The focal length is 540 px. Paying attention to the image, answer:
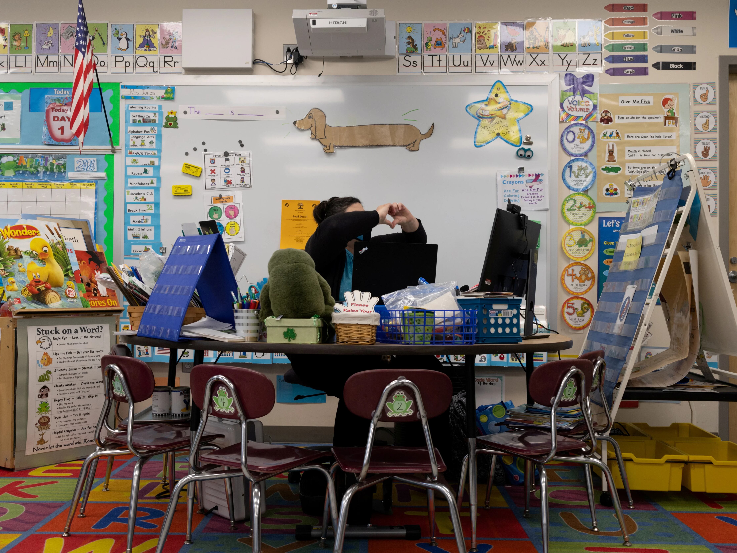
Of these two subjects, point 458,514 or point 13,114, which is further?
point 13,114

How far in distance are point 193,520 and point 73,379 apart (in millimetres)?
1251

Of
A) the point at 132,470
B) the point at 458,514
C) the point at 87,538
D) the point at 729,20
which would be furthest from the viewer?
the point at 729,20

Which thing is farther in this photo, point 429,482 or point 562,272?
point 562,272

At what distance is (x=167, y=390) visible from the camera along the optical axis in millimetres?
2175

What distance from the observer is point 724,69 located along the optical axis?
3234 millimetres

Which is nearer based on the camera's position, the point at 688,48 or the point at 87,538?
the point at 87,538

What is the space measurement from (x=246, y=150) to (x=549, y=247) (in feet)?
6.43

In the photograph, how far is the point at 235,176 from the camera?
3.42 meters

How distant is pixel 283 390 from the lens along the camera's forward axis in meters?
3.38

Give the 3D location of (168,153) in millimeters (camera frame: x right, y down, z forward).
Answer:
(-1252, -774, 3444)

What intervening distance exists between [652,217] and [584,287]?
826mm

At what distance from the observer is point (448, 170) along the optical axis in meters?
3.34

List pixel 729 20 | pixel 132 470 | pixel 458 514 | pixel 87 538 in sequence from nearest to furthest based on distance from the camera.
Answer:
pixel 458 514 < pixel 87 538 < pixel 132 470 < pixel 729 20

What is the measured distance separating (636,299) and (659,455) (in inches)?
29.5

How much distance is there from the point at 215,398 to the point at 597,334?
195 cm

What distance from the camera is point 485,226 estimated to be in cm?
335

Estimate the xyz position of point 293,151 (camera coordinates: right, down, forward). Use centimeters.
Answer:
(-46, -78, 340)

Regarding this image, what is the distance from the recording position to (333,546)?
1.87 meters

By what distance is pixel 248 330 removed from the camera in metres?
1.75

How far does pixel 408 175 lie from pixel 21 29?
8.69ft

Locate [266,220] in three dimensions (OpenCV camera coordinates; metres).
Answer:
(-0.63, -0.35, 3.42)

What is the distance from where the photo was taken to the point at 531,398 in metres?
2.04
